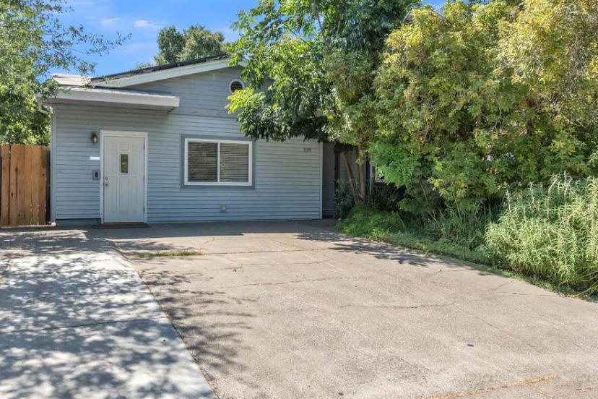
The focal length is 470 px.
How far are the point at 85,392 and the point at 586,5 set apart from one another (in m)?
7.76

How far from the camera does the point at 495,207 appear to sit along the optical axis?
27.0 feet

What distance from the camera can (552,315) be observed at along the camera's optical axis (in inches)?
193

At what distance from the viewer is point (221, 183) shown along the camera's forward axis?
40.1ft

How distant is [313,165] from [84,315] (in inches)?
389

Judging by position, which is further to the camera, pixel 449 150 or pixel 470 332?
pixel 449 150

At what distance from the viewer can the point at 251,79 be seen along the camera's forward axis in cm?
1126

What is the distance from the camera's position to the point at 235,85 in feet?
40.4

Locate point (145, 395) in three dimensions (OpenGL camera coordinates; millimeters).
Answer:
(-933, -1180, -2814)

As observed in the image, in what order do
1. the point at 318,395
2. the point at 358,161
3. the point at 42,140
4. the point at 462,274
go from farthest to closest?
the point at 42,140
the point at 358,161
the point at 462,274
the point at 318,395

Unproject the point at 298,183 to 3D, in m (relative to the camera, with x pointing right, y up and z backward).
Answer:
(-0.05, 0.47, -13.35)

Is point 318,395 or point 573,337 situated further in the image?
point 573,337

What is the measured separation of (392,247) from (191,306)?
472 cm

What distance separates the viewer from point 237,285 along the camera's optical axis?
543cm

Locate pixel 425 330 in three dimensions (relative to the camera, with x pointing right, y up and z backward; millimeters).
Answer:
(1108, -1158, -4292)

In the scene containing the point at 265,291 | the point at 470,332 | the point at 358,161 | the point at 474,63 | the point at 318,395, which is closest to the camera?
the point at 318,395

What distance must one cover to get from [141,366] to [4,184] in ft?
30.0

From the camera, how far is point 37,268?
5881 millimetres

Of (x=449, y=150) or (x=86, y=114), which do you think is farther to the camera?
(x=86, y=114)

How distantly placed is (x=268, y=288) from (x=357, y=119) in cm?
450

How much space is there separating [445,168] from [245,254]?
3542mm

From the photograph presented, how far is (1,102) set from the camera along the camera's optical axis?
35.9 ft

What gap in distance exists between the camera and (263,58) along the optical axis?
10680 mm
